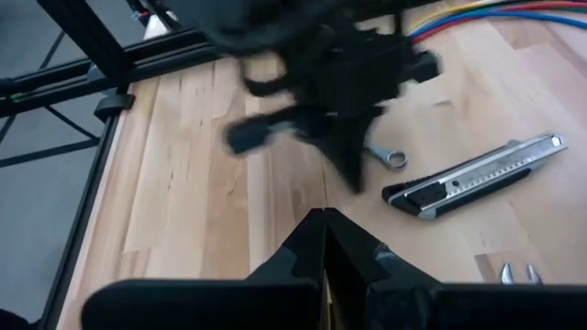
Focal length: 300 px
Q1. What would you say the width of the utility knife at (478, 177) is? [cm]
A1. Around 3.1 cm.

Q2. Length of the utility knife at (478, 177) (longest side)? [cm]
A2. Around 14.5 cm.

